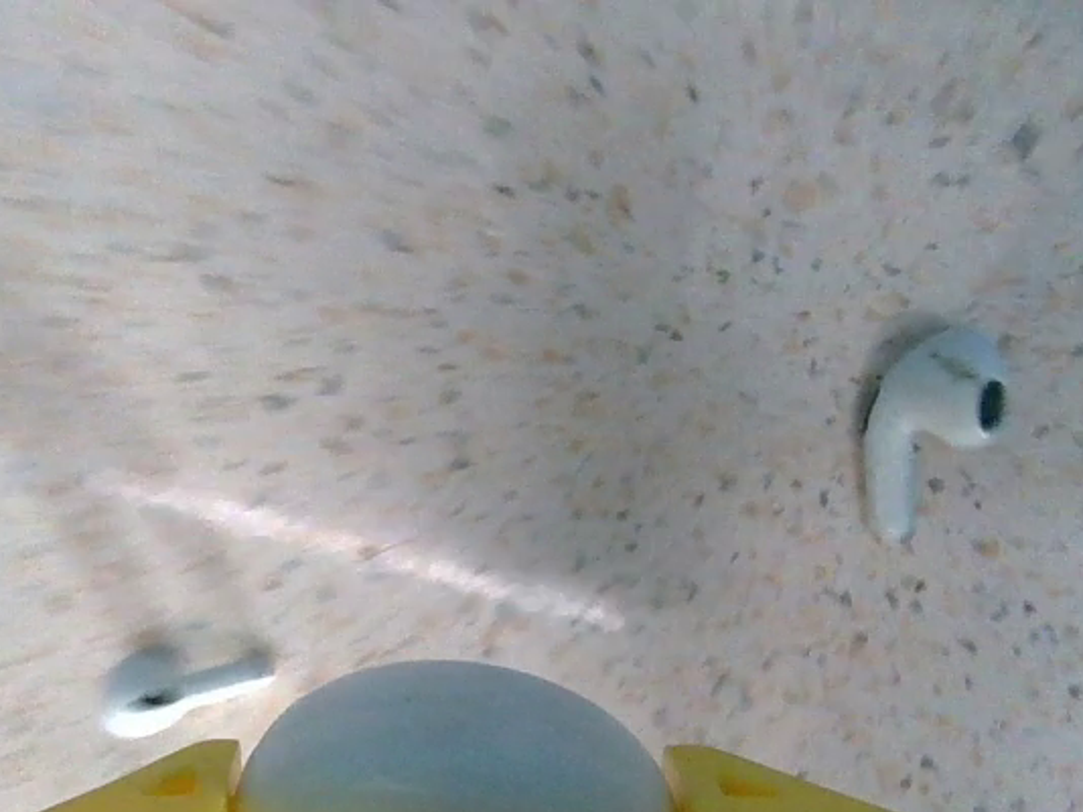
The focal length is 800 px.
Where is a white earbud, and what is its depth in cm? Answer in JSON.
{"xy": [944, 390], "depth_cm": 10.3}
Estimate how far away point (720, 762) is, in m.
0.08
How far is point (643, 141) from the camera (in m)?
0.11
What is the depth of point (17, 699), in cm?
16.8
